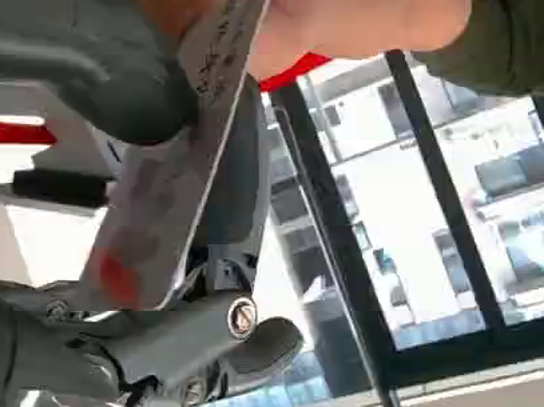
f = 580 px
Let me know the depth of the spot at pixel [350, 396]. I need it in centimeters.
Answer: approx. 351.3 cm
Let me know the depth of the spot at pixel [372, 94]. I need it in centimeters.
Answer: approx. 320.7 cm
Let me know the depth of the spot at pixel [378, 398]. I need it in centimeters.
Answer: approx. 346.4 cm
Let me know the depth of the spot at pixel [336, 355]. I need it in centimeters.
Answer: approx. 348.7 cm
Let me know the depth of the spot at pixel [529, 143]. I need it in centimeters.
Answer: approx. 308.1 cm
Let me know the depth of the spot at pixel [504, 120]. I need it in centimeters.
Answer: approx. 309.2 cm
